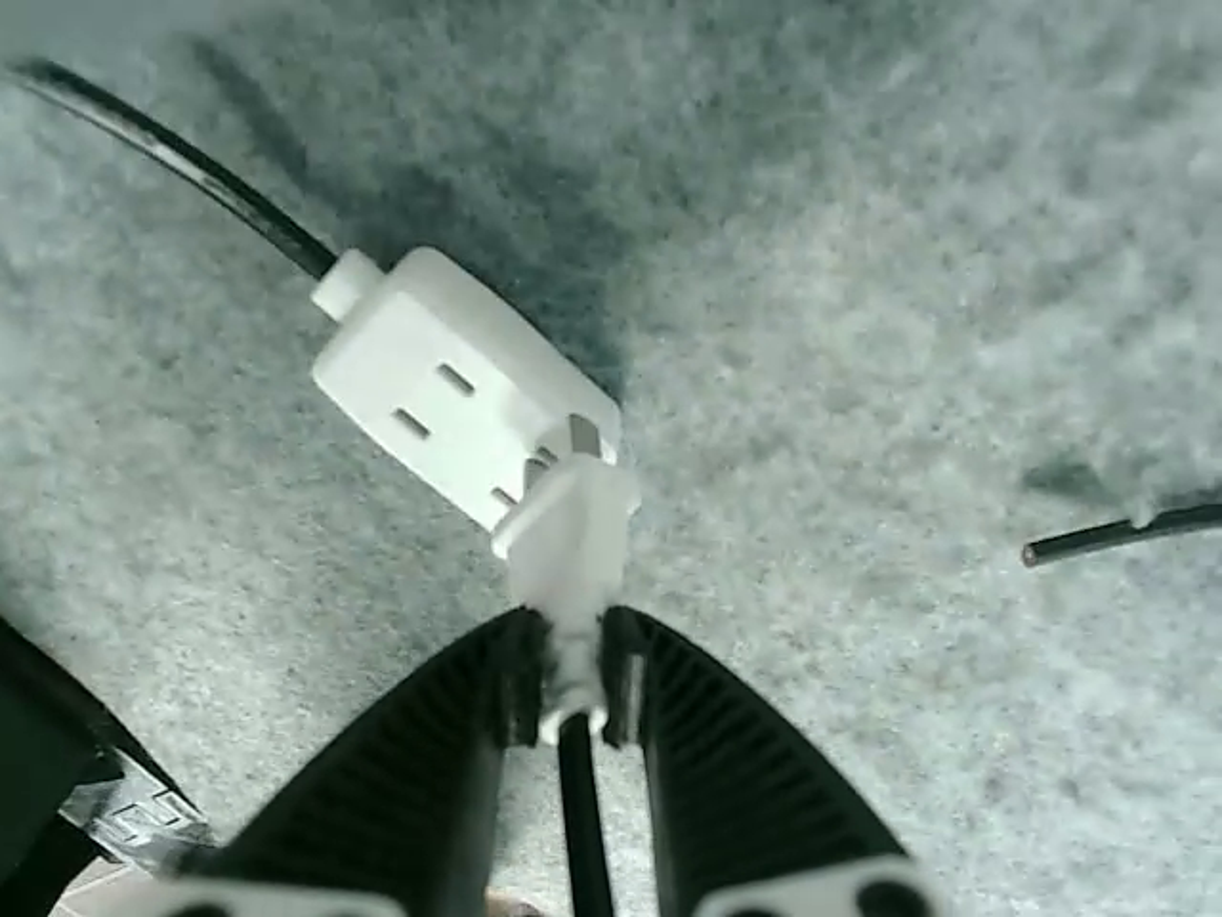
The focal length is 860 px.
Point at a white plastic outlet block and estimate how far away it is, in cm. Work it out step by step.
Pixel: (440, 371)
Edge pixels: (329, 274), (536, 455)
Size in the image = sqrt((536 - 329)**2 + (455 - 274)**2) = 275 px
Real size ~ 4.5 cm
Depth = focal length * real size / size in the image = 860 * 4.5 / 275 = 14.1 cm
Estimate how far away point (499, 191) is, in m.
0.14
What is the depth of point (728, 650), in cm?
19.1
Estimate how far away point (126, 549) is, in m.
0.19
